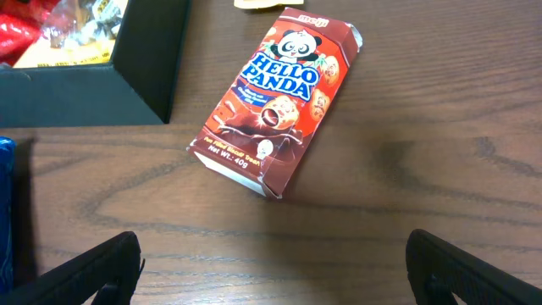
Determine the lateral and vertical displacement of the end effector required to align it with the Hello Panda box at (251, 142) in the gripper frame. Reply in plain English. Correction is 1.2 cm left and 0.3 cm up.
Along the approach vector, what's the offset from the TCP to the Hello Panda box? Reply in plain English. The Hello Panda box: 9.2 cm.
